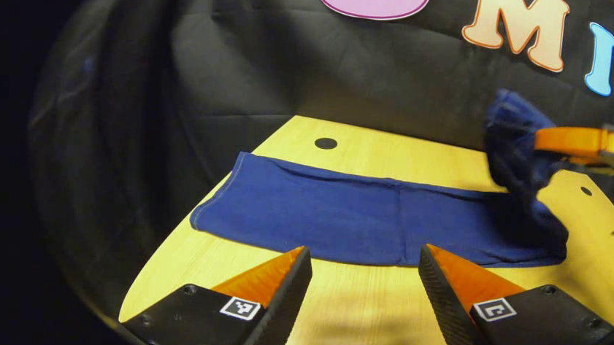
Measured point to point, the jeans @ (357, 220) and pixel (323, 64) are 43cm apart.
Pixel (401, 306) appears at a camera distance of 21cm.
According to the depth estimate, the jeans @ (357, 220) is 33cm from the camera.
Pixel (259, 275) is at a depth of 11cm.
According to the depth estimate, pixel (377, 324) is 19cm from the camera.
